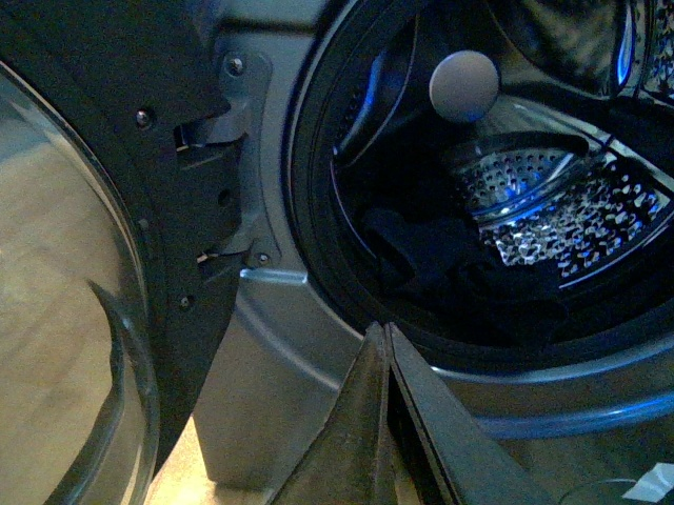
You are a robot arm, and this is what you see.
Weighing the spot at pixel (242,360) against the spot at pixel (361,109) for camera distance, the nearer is the spot at pixel (242,360).
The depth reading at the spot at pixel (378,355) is 84 mm.
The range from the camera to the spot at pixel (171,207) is 236 mm.
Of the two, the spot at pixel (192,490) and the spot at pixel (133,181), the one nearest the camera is the spot at pixel (133,181).
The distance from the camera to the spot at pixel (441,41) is 618 mm.
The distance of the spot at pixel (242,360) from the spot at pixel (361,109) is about 459 mm.
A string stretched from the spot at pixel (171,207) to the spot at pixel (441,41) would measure 542 mm.
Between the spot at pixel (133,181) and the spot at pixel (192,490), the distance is 529 mm.
